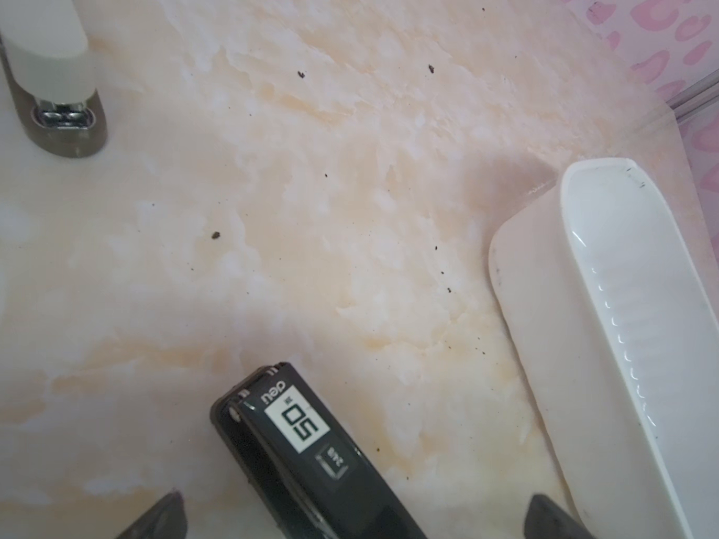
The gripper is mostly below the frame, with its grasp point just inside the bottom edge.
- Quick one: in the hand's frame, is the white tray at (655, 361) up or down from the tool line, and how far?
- 7.4 centimetres down
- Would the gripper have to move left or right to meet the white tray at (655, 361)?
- Right
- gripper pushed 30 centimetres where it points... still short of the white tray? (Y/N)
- N
